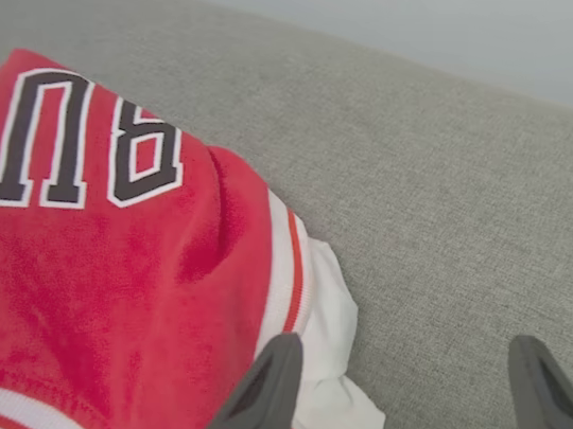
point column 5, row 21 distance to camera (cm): 44
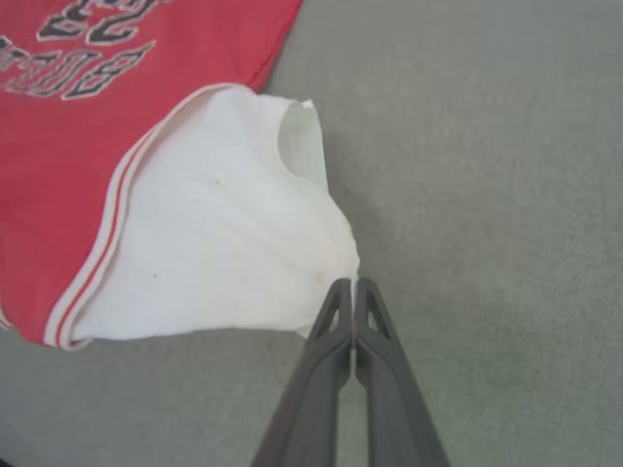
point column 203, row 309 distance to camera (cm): 15
